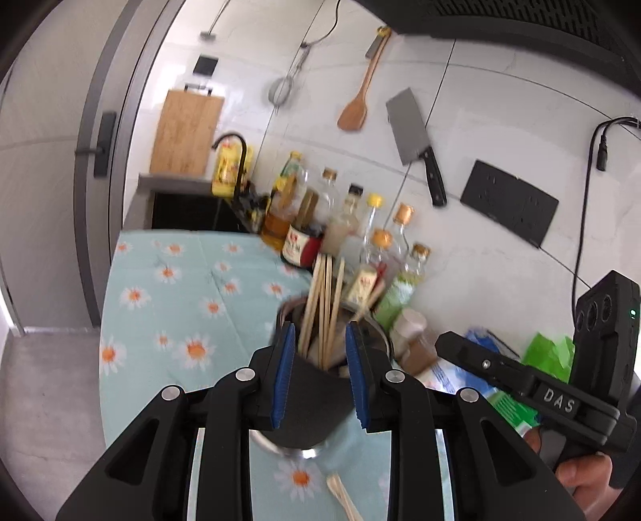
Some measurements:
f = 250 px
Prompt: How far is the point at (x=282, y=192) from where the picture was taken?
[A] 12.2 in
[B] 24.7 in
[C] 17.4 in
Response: [B]

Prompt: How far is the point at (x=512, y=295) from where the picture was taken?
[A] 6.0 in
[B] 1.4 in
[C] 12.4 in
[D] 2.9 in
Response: [C]

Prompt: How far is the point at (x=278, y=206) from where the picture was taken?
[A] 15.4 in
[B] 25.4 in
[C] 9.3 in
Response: [B]

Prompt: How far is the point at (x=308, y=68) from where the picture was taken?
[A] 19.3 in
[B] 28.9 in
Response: [B]

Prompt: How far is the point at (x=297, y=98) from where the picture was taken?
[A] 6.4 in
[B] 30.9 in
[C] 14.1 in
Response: [B]

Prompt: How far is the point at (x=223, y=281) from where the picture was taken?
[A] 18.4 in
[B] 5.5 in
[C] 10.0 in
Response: [A]

